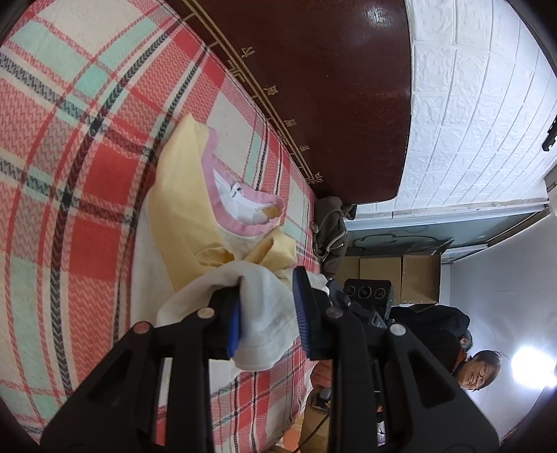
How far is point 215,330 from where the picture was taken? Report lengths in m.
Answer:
Around 0.075 m.
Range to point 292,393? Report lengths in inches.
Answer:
Around 13.6 in.
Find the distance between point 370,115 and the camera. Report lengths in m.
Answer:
Point 370,115 sits about 0.292 m away.
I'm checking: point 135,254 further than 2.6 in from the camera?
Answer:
yep
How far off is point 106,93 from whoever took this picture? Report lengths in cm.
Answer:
9.1 cm or so.
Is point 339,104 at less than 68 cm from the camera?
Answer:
yep
